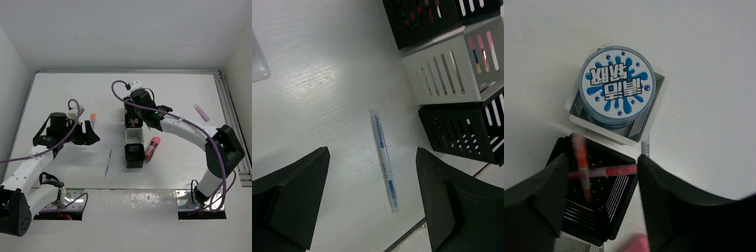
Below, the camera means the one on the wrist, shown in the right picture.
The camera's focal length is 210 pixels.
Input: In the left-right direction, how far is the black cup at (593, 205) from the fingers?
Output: left: 1.6 centimetres
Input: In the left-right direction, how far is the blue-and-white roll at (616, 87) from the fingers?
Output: right: 1.1 centimetres
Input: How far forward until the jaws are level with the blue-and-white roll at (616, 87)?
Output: 5.5 centimetres
